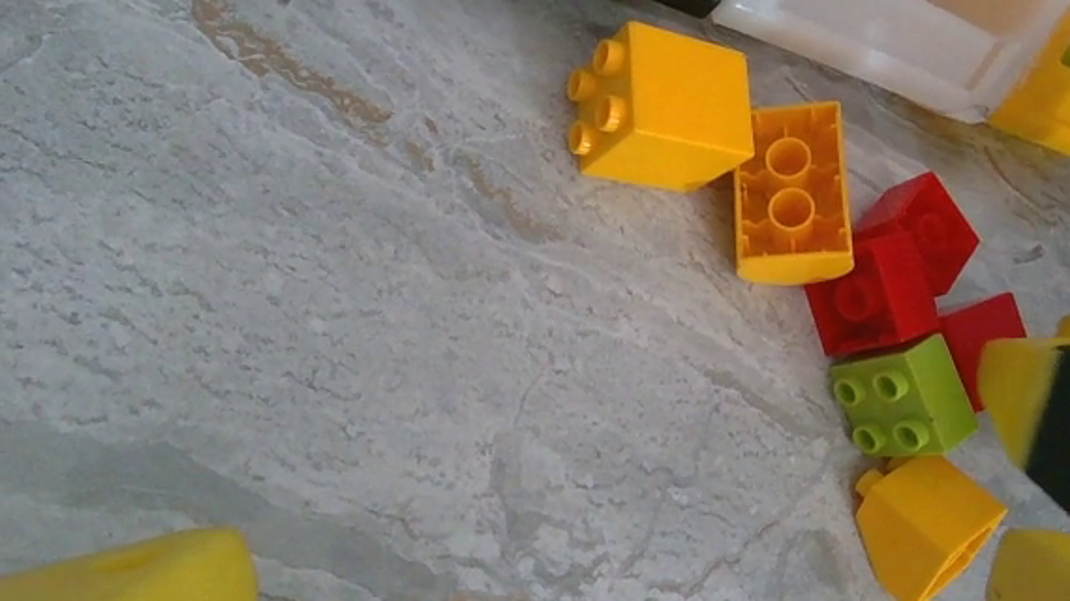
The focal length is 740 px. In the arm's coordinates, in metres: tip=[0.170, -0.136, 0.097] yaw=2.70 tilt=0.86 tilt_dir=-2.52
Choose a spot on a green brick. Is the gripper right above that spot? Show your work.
Green brick: pixel (907, 406)
Spot straight below the gripper: (427, 540)
Error right in the image ≈ 0.134 m
Error up in the image ≈ 0.036 m
Image right, in the arm's axes = (cos(yaw), sin(yaw)) = (cos(2.70), sin(2.70)) = (-0.904, 0.427)
Image up, in the arm's axes = (-sin(yaw), cos(yaw)) = (-0.427, -0.904)
Move = error right * image right + error up * image up = 0.134 * (-0.904, 0.427) + 0.036 * (-0.427, -0.904) = (-0.137, 0.025) m
Goal = tip + move = (0.170, -0.136) + (-0.137, 0.025) = (0.033, -0.111) m
Length of the move = sqrt((-0.137)^2 + 0.025^2) = 0.139 m
Lined up (within 0.02 m)? 0.139 >= 0.02, so no
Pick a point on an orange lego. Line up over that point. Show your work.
Orange lego: pixel (791, 190)
Spot straight below the gripper: (427, 540)
Error right in the image ≈ 0.092 m
Error up in the image ≈ 0.095 m
Image right, in the arm's axes = (cos(yaw), sin(yaw)) = (cos(2.70), sin(2.70)) = (-0.904, 0.427)
Image up, in the arm's axes = (-sin(yaw), cos(yaw)) = (-0.427, -0.904)
Move = error right * image right + error up * image up = 0.092 * (-0.904, 0.427) + 0.095 * (-0.427, -0.904) = (-0.124, -0.047) m
Goal = tip + move = (0.170, -0.136) + (-0.124, -0.047) = (0.046, -0.183) m
Length of the move = sqrt((-0.124)^2 + (-0.047)^2) = 0.133 m
Lined up before the move (within 0.02 m)? 0.133 >= 0.02, so no
